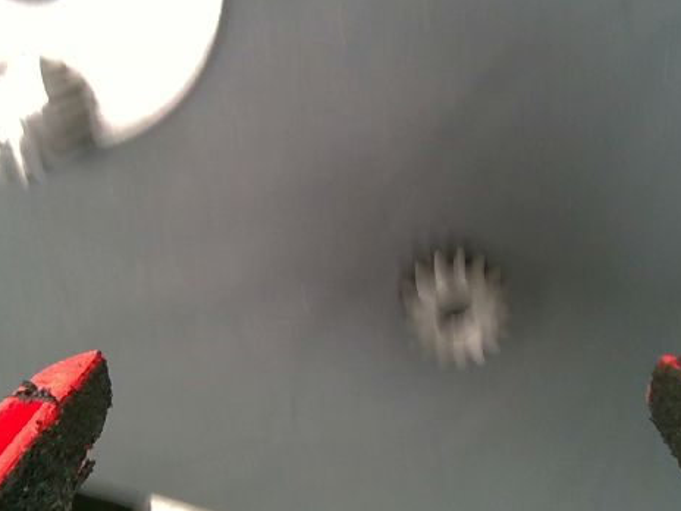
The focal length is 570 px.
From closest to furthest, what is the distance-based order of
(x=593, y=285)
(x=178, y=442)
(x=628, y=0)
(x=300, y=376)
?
(x=628, y=0) < (x=593, y=285) < (x=300, y=376) < (x=178, y=442)

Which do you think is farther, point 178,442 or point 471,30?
point 178,442

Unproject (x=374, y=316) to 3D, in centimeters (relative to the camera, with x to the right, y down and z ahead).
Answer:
(1.5, 2.7, 25.6)

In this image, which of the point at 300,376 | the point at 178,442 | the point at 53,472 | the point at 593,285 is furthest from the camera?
the point at 178,442

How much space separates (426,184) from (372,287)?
5.2 cm

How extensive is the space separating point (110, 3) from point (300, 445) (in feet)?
0.723

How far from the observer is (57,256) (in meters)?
0.250

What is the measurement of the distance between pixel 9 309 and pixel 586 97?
0.881 feet

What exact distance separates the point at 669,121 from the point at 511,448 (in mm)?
170

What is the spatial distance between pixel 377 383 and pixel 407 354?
0.022m

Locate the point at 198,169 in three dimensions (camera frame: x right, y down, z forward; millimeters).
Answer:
(-58, -35, 228)

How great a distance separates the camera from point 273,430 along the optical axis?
0.291m

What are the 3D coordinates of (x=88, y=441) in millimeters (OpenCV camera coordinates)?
(-40, 29, 89)

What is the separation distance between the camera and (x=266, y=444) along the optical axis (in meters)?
0.295

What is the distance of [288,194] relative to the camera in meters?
0.231

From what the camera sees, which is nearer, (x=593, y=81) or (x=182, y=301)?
(x=593, y=81)

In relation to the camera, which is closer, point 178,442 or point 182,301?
point 182,301

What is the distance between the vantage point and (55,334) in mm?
271

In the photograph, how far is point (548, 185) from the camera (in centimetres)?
22.4

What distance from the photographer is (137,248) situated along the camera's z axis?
0.246 metres

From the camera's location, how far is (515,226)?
232 mm

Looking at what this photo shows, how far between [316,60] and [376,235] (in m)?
0.075

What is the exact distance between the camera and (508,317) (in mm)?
252
